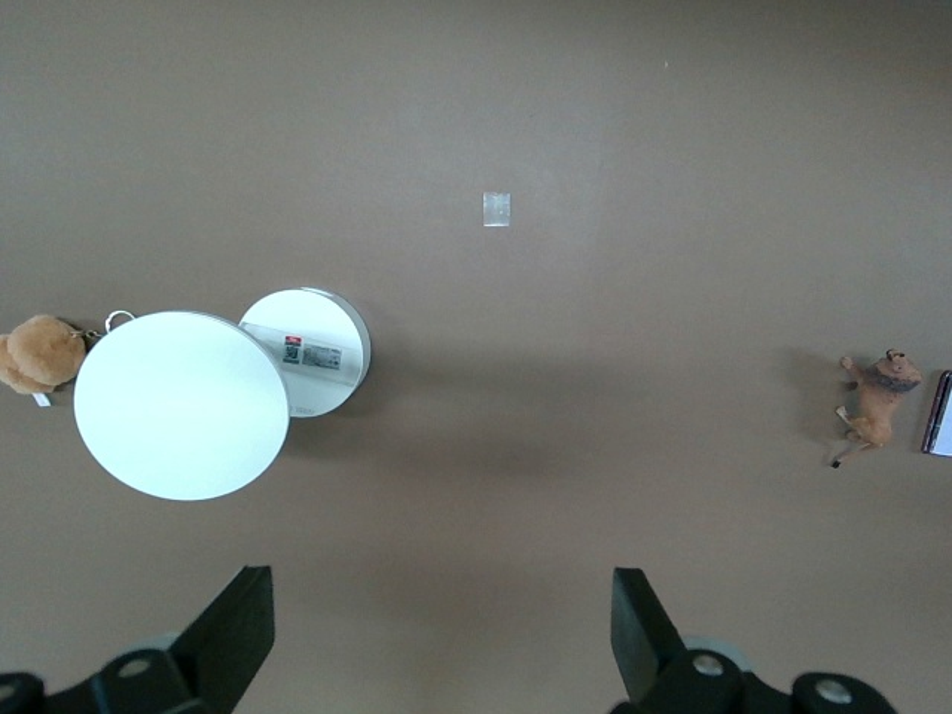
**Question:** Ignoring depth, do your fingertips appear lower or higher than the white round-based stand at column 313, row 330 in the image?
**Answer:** The fingertips are lower in the image.

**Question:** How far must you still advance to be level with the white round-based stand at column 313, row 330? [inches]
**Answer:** Counting only the direction the gripper points, the white round-based stand at column 313, row 330 is ahead of the jaw tips by 14.2 inches.

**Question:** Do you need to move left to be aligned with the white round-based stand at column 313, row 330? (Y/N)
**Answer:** Y

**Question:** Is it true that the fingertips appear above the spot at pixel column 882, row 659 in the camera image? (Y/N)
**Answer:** Y.

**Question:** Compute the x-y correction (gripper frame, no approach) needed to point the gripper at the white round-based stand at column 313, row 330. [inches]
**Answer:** Aligning the claw with the white round-based stand at column 313, row 330 in gripper coordinates takes 5.5 inches left and 2.4 inches up.

